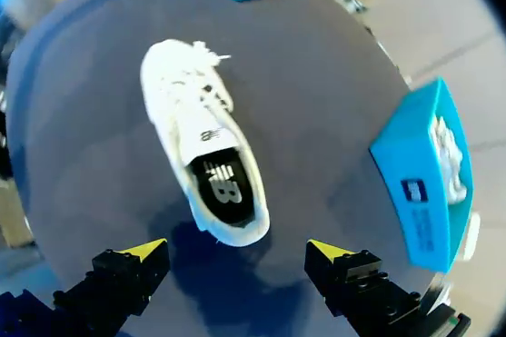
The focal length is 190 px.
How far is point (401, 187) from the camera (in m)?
0.265
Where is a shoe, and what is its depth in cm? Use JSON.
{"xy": [203, 144], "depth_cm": 15.7}
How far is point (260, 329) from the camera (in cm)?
25.4
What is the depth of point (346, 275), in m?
0.063
